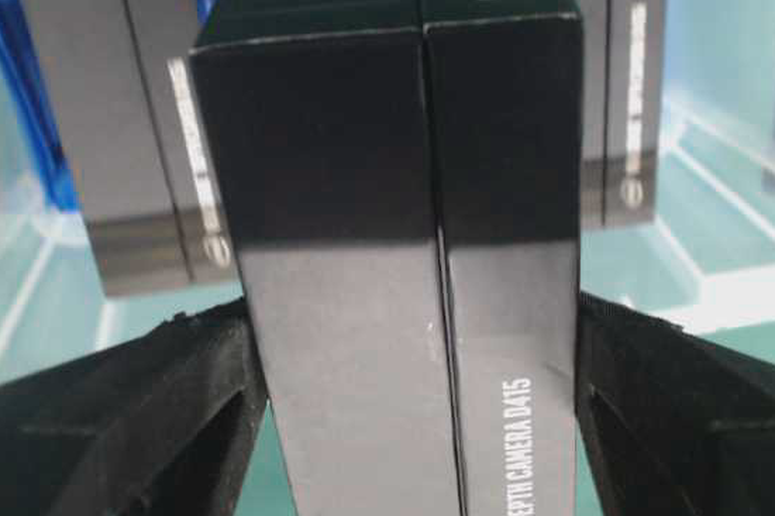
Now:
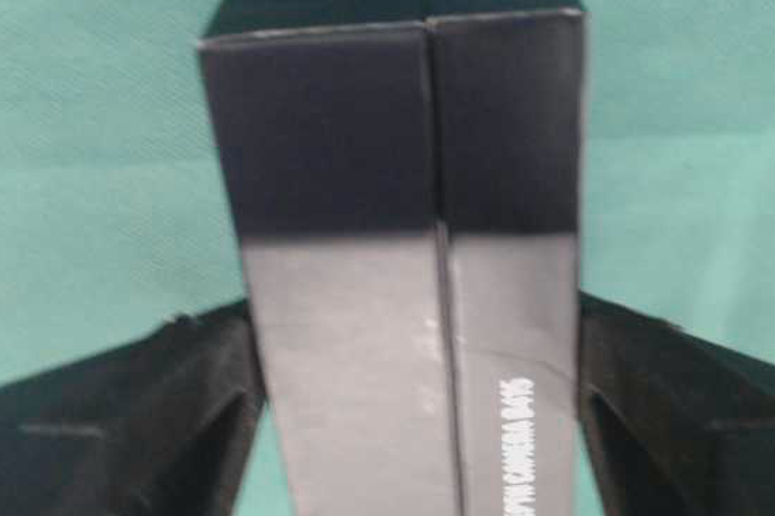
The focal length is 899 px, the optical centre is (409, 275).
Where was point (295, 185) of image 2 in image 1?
moved
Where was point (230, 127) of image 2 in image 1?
moved
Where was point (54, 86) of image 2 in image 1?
hidden
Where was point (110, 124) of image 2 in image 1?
hidden
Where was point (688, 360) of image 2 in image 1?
on the gripper
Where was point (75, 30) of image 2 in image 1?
hidden
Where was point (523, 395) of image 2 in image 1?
moved
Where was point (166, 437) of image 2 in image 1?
on the gripper
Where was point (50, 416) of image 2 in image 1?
on the gripper
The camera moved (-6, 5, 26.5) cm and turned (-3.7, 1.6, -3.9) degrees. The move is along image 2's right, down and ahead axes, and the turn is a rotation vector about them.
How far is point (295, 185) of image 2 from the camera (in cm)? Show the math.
Match in image 1: it moved, so can't triangulate
Depth ≈ 11.4 cm
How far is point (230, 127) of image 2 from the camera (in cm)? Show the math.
Match in image 1: it moved, so can't triangulate
Depth ≈ 10.9 cm
